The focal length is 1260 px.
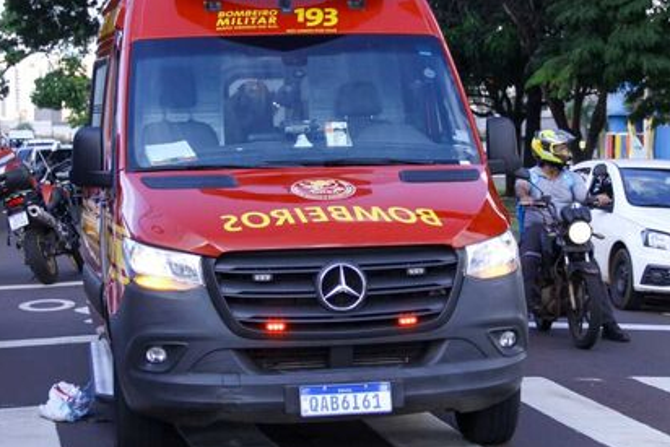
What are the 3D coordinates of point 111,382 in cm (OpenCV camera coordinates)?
(-131, 93, 741)

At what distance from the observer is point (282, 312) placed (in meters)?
6.13

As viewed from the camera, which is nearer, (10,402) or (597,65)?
(10,402)

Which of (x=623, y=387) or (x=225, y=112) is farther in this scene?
(x=623, y=387)

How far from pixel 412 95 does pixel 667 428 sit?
8.60 ft

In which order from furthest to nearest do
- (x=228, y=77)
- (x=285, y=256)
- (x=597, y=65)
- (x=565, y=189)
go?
1. (x=597, y=65)
2. (x=565, y=189)
3. (x=228, y=77)
4. (x=285, y=256)

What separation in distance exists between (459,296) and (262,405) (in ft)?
3.69

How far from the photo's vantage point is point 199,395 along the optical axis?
6.15m

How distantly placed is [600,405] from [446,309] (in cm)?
262

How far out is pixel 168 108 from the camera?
717 centimetres

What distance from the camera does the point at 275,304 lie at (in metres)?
6.14

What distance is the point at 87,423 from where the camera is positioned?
26.5 feet

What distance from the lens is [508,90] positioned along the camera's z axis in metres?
40.5

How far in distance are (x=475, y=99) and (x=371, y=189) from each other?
115 feet

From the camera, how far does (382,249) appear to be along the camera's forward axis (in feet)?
20.4

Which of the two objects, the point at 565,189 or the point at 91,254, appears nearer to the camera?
the point at 91,254

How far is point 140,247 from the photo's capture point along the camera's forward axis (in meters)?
6.27

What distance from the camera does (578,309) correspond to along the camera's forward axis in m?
10.9

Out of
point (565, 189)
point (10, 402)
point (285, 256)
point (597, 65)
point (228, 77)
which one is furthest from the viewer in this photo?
point (597, 65)

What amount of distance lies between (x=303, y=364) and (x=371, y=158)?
4.51 ft

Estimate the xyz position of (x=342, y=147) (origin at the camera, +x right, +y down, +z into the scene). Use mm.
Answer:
(41, -432, 7127)

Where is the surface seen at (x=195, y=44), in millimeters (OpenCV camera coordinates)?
(-812, -1045, 7354)

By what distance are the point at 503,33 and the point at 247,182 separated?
26830 mm
